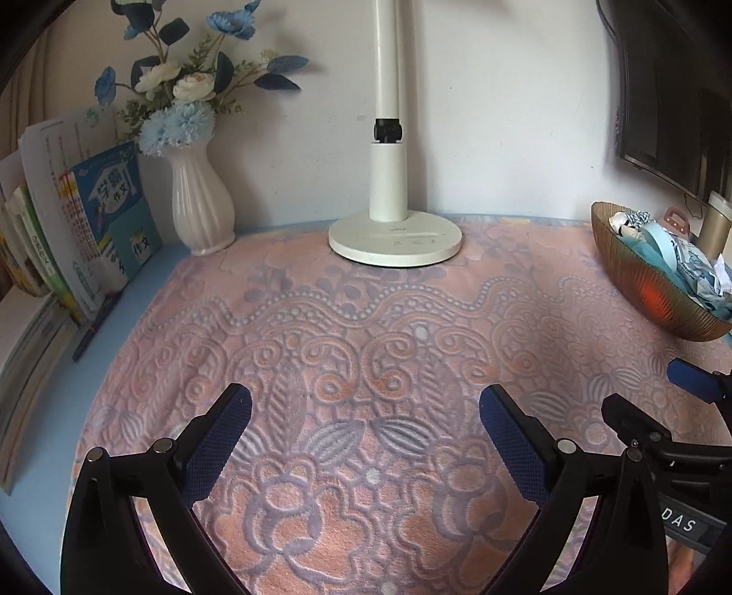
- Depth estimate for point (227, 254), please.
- Approx. 321 millimeters.
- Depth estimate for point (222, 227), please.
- Approx. 339 millimeters.
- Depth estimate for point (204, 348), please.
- Approx. 198 millimeters.
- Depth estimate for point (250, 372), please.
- Approx. 183 millimeters.
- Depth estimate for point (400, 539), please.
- Approx. 100 millimeters.
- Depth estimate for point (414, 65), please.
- Approx. 268 millimeters.
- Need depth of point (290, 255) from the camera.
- Approx. 295 millimeters.
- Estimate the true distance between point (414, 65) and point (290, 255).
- Approx. 304 millimeters.
